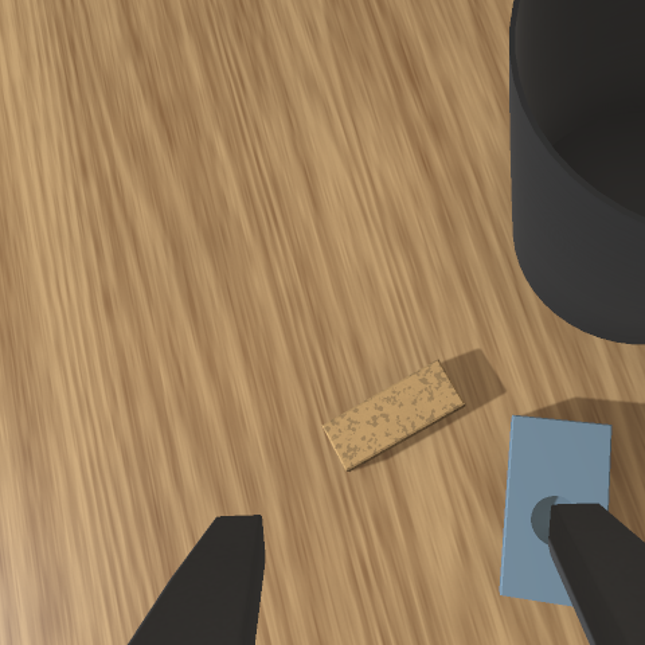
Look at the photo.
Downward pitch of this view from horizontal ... 72°
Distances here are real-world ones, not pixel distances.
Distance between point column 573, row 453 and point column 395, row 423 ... 2.6in
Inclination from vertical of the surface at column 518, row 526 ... 90°
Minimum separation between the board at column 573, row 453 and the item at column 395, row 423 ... 0.7in
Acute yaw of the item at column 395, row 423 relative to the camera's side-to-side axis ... 28°
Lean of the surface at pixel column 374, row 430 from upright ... 90°
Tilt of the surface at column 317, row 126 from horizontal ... 0°
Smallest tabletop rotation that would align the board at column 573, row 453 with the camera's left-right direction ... 83°
